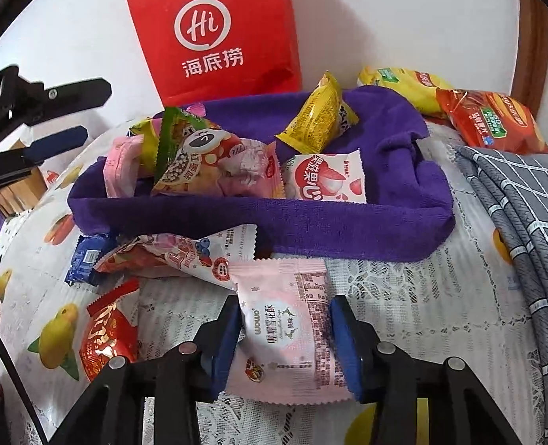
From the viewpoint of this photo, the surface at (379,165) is 167 mm away.
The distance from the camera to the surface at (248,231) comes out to 138 mm.
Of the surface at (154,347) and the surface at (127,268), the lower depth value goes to the surface at (154,347).
